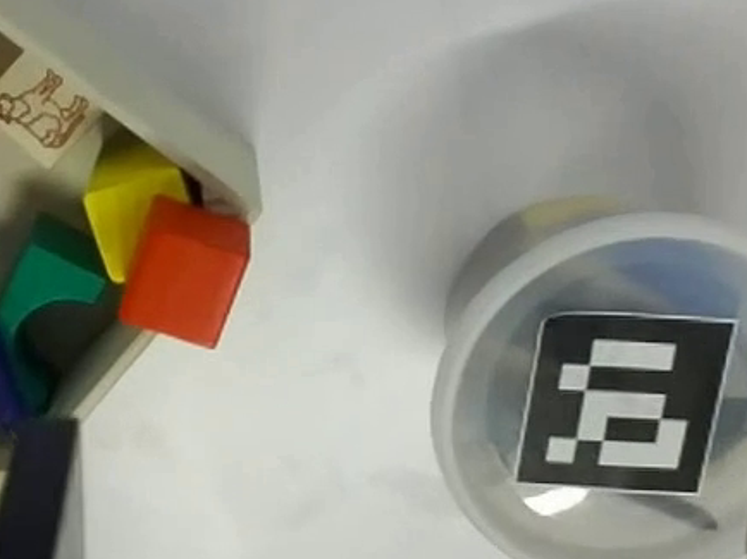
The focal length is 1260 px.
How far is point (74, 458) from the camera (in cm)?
14.6
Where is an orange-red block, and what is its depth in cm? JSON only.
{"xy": [185, 274], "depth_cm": 34.7}
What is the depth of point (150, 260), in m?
0.348
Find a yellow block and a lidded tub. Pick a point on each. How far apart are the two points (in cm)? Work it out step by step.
Yellow block: at (129, 191), depth ≈ 37.0 cm
Lidded tub: at (632, 401), depth ≈ 37.3 cm
Difference across the image ≈ 16.1 cm
Depth difference = 37.3 − 37.0 = 0.3 cm
Distance = √(difference across the image² + depth difference²) = √(16.1² + 0.3²) = 16.1 cm
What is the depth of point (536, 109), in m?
0.419
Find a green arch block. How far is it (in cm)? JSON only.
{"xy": [52, 274], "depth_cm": 40.8}
